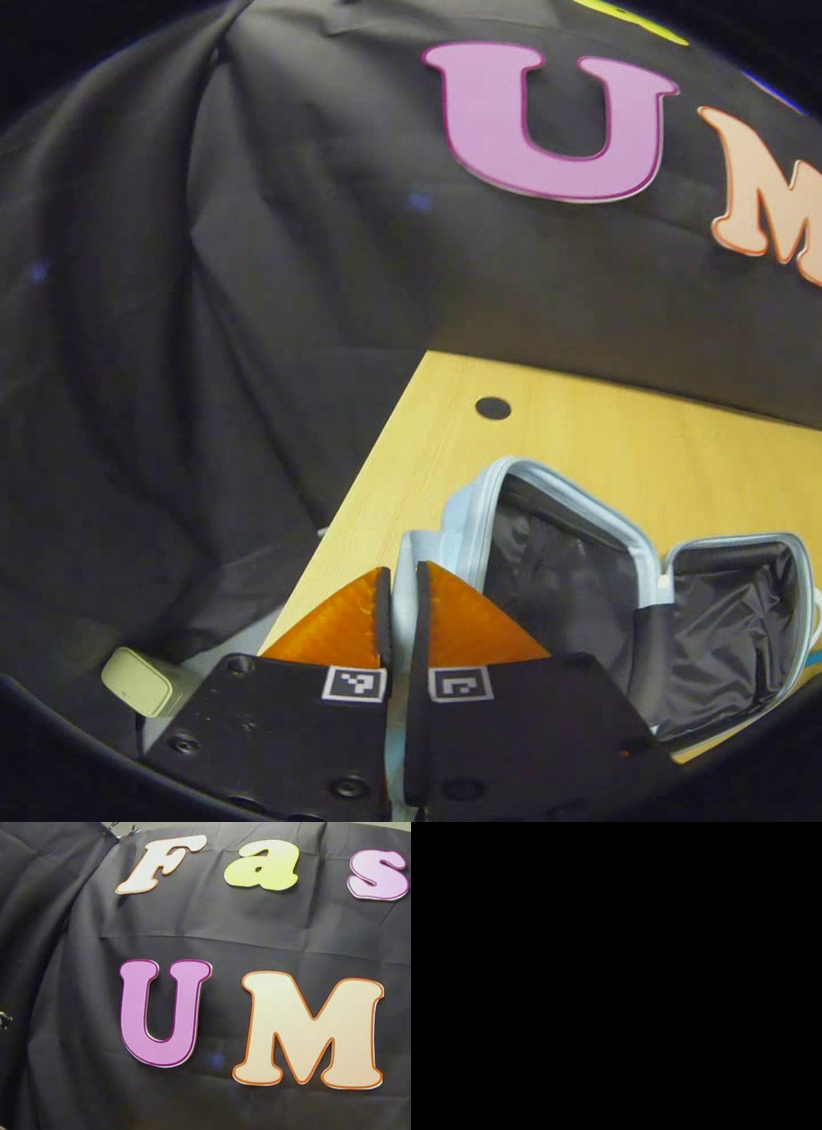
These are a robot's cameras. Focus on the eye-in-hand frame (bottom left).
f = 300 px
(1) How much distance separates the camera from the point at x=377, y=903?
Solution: Estimated at 28.2 in.
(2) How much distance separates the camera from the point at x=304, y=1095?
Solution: Estimated at 23.3 in.
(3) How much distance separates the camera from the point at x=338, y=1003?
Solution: Estimated at 25.3 in.
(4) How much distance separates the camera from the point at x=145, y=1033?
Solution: Estimated at 29.6 in.
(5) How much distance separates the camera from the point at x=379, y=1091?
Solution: Estimated at 21.1 in.
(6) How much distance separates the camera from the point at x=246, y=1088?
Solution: Estimated at 25.1 in.
